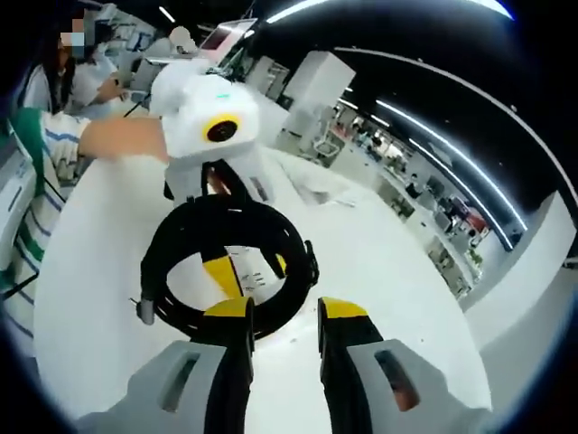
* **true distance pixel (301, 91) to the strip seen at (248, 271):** 15.4 feet
